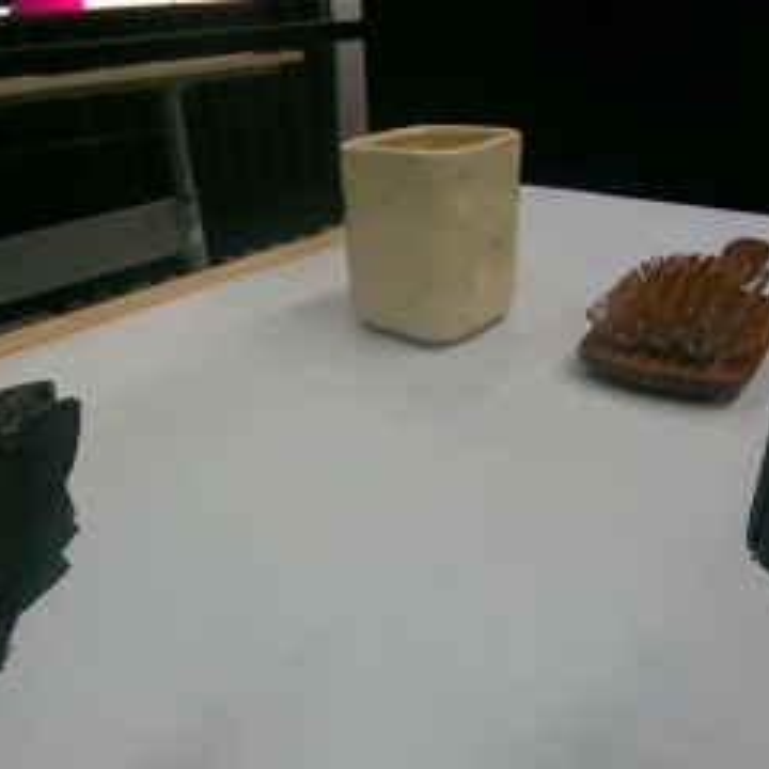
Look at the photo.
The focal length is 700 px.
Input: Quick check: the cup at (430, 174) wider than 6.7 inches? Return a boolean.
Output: False
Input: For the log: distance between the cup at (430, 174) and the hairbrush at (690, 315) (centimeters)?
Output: Roughly 15 centimeters
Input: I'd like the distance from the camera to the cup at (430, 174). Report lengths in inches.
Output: Roughly 14 inches
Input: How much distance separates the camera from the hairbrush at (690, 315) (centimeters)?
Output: Roughly 34 centimeters
